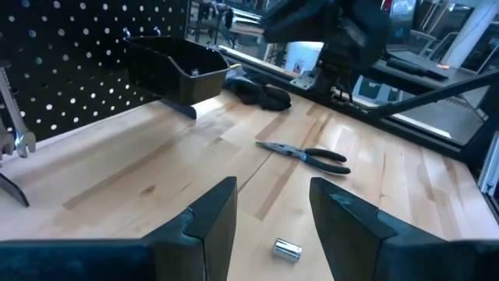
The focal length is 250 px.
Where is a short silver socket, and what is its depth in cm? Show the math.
Pixel: (288, 250)
Opposite edges: (274, 245), (300, 256)
Apparent size = √((300 - 274)² + (256 - 245)²) = 28 px
True size ≈ 2.9 cm
Distance from the camera = focal length · true size / apparent size = 250 · 2.9 / 28 = 25.9 cm
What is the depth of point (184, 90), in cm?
28.8
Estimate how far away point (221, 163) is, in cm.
35.7
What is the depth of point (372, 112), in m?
0.609
